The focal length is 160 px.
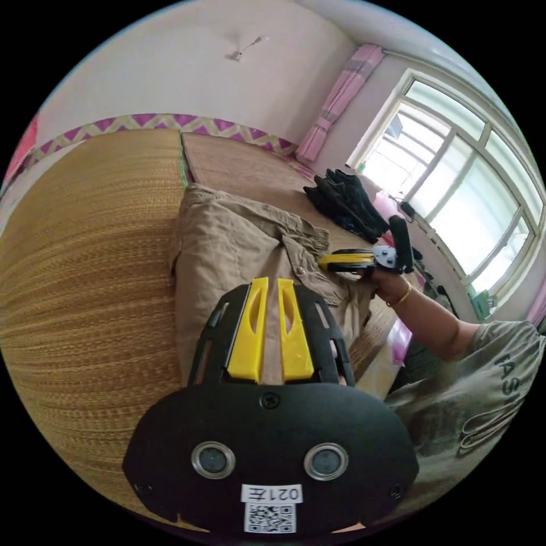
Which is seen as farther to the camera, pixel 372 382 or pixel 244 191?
pixel 244 191

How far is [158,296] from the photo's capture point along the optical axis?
0.270 m

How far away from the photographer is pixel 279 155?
7.021 feet

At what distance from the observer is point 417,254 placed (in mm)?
1560

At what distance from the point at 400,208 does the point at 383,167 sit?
31.04 inches

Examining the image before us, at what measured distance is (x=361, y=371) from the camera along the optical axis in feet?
1.215

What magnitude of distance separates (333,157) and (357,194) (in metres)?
1.991

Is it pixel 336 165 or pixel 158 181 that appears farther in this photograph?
pixel 336 165

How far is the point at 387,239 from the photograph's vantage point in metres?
1.491

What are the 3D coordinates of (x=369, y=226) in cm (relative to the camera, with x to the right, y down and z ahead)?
(68.2, -37.3, 99.1)

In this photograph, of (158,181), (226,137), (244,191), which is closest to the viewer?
(158,181)

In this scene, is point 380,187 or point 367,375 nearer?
point 367,375

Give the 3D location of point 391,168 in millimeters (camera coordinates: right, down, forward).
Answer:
(1758, -1659, 1679)

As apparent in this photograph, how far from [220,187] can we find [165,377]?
733mm

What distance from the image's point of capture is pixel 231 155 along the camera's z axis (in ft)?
3.718

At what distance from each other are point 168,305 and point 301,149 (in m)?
3.081

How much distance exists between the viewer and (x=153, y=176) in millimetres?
501

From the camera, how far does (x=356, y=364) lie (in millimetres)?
378

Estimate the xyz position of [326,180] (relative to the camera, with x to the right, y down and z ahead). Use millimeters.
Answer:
(362, -682, 966)

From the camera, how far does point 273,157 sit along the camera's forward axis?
5.967 feet

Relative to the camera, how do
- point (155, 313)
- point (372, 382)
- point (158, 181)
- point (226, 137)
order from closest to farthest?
point (155, 313) → point (372, 382) → point (158, 181) → point (226, 137)

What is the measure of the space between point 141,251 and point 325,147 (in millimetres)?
3074

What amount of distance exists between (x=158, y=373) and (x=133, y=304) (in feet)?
0.455
